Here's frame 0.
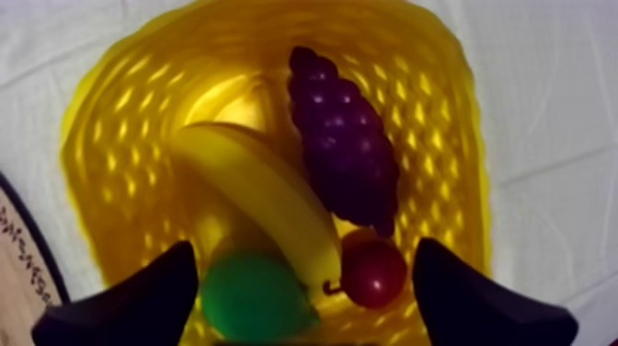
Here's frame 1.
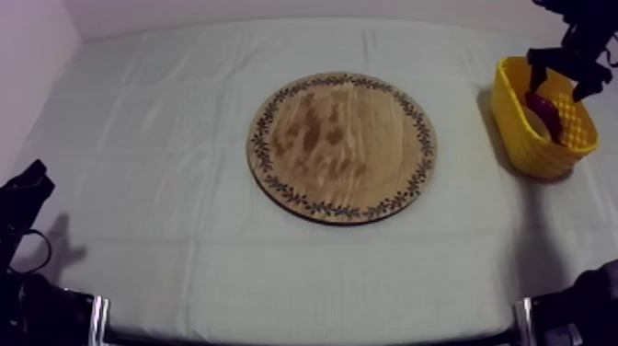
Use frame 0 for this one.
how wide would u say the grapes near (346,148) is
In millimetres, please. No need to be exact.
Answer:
48 millimetres
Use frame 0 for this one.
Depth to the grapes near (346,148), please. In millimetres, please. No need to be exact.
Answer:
191 millimetres
